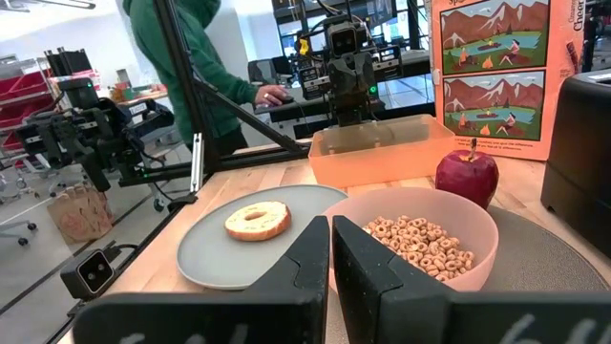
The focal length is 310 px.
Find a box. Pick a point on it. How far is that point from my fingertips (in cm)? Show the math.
Where the fingertips would meet: at (333, 227), depth ≈ 10.9 cm
Box: at (393, 149), depth ≈ 53.2 cm
Ahead = object depth − fingertip depth = 53.2 − 10.9 = 42.3 cm
Right of the fingertips ≈ 14.4 cm
Down from the fingertips ≈ -6.0 cm
Distance = √(ahead² + right² + down²) = √(42.3² + 14.4² + (-6.0)²) = 45.1 cm
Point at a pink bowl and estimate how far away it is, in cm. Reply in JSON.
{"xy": [416, 202], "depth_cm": 37.1}
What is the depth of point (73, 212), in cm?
252.9
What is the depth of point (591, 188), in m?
0.308
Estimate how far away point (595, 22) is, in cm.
378.9
